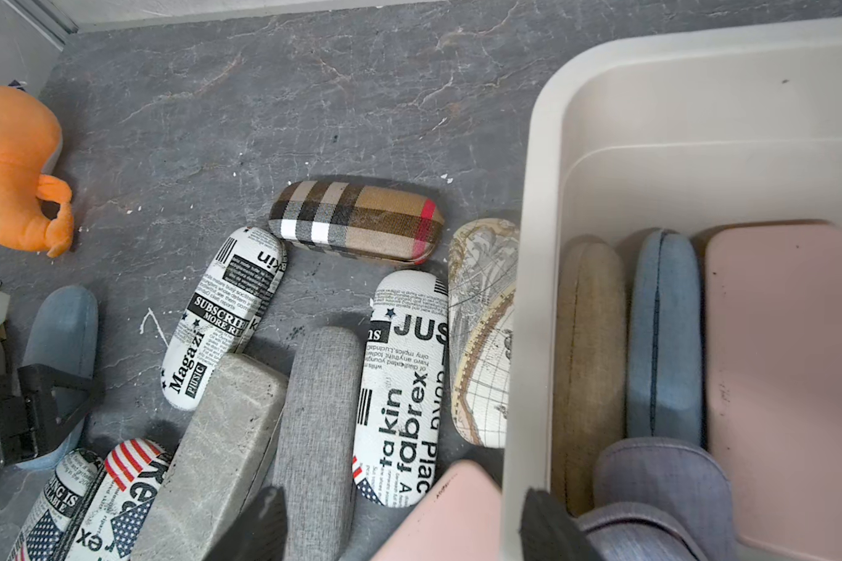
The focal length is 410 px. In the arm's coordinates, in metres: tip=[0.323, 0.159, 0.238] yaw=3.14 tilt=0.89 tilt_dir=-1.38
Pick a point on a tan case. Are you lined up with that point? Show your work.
Tan case: at (588, 360)
Going straight down, the gripper lands at: (481, 477)
Offset right in the image: about 0.068 m
Offset up in the image: about 0.059 m
Image right, in the arm's axes = (cos(yaw), sin(yaw)) = (cos(3.14), sin(3.14)) = (-1.000, 0.002)
Image up, in the arm's axes = (-sin(yaw), cos(yaw)) = (-0.002, -1.000)
Move = offset right * image right + offset up * image up = 0.068 * (-1.000, 0.002) + 0.059 * (-0.002, -1.000) = (-0.068, -0.059) m
Target = tip + move = (0.323, 0.159) + (-0.068, -0.059) = (0.255, 0.100) m
Length of the move = sqrt((-0.068)^2 + (-0.059)^2) = 0.090 m
Lined up (within 0.02 m)? 0.090 >= 0.02, so no
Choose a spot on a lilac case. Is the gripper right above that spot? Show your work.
Lilac case: at (665, 489)
Going straight down, the gripper lands at: (481, 477)
Offset right in the image: about 0.089 m
Offset up in the image: about -0.001 m
Image right, in the arm's axes = (cos(yaw), sin(yaw)) = (cos(3.14), sin(3.14)) = (-1.000, 0.002)
Image up, in the arm's axes = (-sin(yaw), cos(yaw)) = (-0.002, -1.000)
Move = offset right * image right + offset up * image up = 0.089 * (-1.000, 0.002) + (-0.001) * (-0.002, -1.000) = (-0.089, 0.001) m
Target = tip + move = (0.323, 0.159) + (-0.089, 0.001) = (0.234, 0.160) m
Length of the move = sqrt((-0.089)^2 + 0.001^2) = 0.089 m
Lined up (within 0.02 m)? 0.089 >= 0.02, so no
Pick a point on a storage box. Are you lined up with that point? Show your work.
Storage box: at (536, 155)
Going straight down, the gripper lands at: (481, 477)
Offset right in the image: about 0.043 m
Offset up in the image: about 0.119 m
Image right, in the arm's axes = (cos(yaw), sin(yaw)) = (cos(3.14), sin(3.14)) = (-1.000, 0.002)
Image up, in the arm's axes = (-sin(yaw), cos(yaw)) = (-0.002, -1.000)
Move = offset right * image right + offset up * image up = 0.043 * (-1.000, 0.002) + 0.119 * (-0.002, -1.000) = (-0.043, -0.119) m
Target = tip + move = (0.323, 0.159) + (-0.043, -0.119) = (0.280, 0.040) m
Length of the move = sqrt((-0.043)^2 + (-0.119)^2) = 0.127 m
Lined up (within 0.02 m)? 0.127 >= 0.02, so no
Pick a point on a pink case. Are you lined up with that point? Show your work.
Pink case: at (799, 387)
Going straight down, the gripper lands at: (481, 477)
Offset right in the image: about 0.168 m
Offset up in the image: about 0.042 m
Image right, in the arm's axes = (cos(yaw), sin(yaw)) = (cos(3.14), sin(3.14)) = (-1.000, 0.002)
Image up, in the arm's axes = (-sin(yaw), cos(yaw)) = (-0.002, -1.000)
Move = offset right * image right + offset up * image up = 0.168 * (-1.000, 0.002) + 0.042 * (-0.002, -1.000) = (-0.168, -0.042) m
Target = tip + move = (0.323, 0.159) + (-0.168, -0.042) = (0.155, 0.117) m
Length of the move = sqrt((-0.168)^2 + (-0.042)^2) = 0.173 m
Lined up (within 0.02 m)? 0.173 >= 0.02, so no
